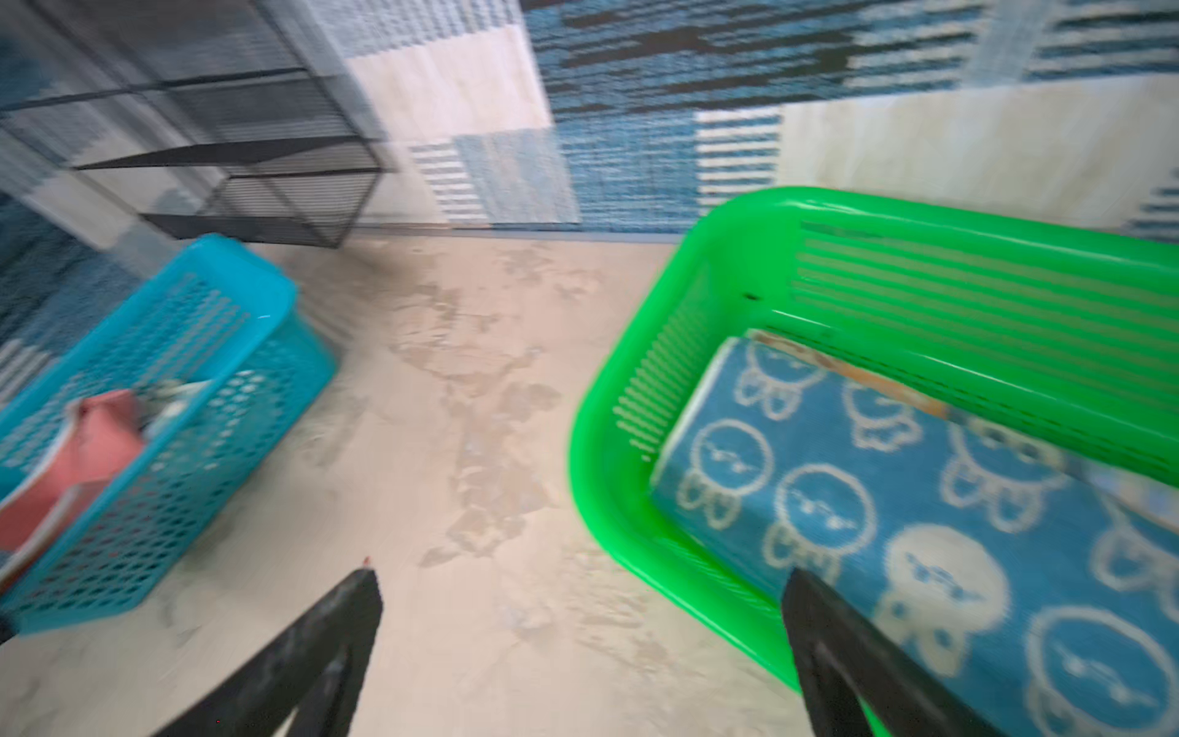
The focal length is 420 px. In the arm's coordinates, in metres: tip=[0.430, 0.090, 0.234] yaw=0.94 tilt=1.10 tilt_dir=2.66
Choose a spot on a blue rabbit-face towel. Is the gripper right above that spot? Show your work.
Blue rabbit-face towel: pixel (1001, 566)
Where the gripper would land: (671, 646)
Error right in the image ≈ 0.170 m
Error up in the image ≈ 0.025 m
Image right, in the arm's axes = (cos(yaw), sin(yaw)) = (cos(0.94), sin(0.94)) = (0.590, 0.808)
Image up, in the arm's axes = (-sin(yaw), cos(yaw)) = (-0.808, 0.590)
Move = error right × image right + error up × image up = 0.170 × (0.590, 0.808) + 0.025 × (-0.808, 0.590) = (0.080, 0.152) m
Target = tip + move = (0.430, 0.090) + (0.080, 0.152) = (0.510, 0.242) m
Length of the move = √(0.080² + 0.152²) = 0.172 m
Lined up (within 0.02 m)? 0.172 ≥ 0.02, so no
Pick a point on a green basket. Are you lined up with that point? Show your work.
Green basket: pixel (1021, 318)
Where the gripper would land: (671, 646)
Error right in the image ≈ 0.239 m
Error up in the image ≈ 0.151 m
Image right, in the arm's axes = (cos(yaw), sin(yaw)) = (cos(0.94), sin(0.94)) = (0.590, 0.808)
Image up, in the arm's axes = (-sin(yaw), cos(yaw)) = (-0.808, 0.590)
Move = error right × image right + error up × image up = 0.239 × (0.590, 0.808) + 0.151 × (-0.808, 0.590) = (0.019, 0.282) m
Target = tip + move = (0.430, 0.090) + (0.019, 0.282) = (0.449, 0.372) m
Length of the move = √(0.019² + 0.282²) = 0.283 m
Lined up (within 0.02 m)? 0.283 ≥ 0.02, so no
